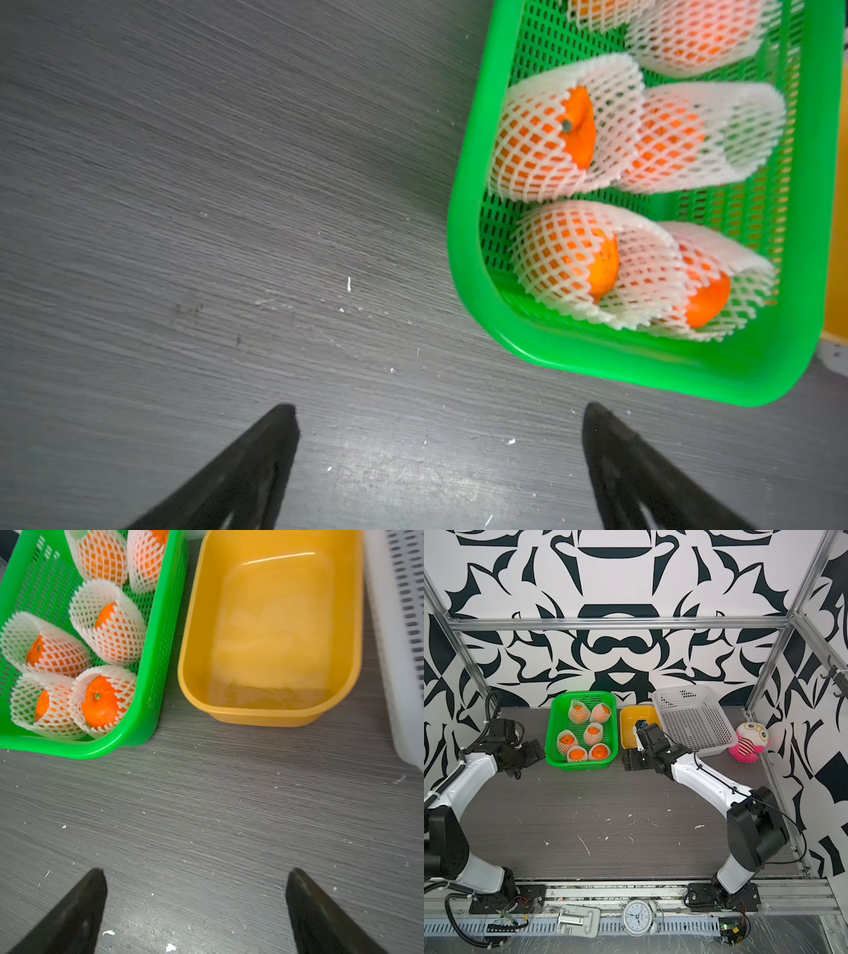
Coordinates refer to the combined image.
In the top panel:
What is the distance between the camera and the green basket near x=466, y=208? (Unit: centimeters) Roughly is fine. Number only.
13

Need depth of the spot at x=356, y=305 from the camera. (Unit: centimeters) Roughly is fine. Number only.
21

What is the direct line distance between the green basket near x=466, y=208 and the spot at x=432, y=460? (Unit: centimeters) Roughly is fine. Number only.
19

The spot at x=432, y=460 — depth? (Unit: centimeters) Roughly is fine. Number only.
22

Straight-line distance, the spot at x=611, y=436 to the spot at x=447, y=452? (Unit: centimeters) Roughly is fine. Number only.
17

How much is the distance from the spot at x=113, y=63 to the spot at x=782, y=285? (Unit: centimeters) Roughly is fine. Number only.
44

